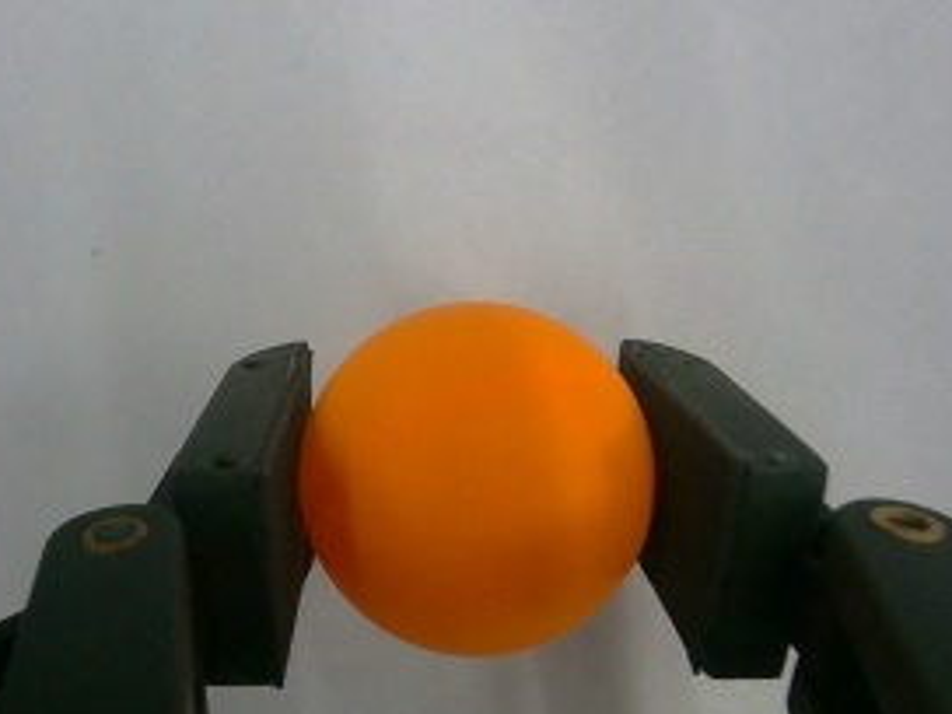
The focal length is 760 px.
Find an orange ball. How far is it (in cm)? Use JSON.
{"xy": [477, 463], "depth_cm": 8.6}
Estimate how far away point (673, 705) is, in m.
0.120
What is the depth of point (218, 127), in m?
0.129
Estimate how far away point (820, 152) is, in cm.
12.2
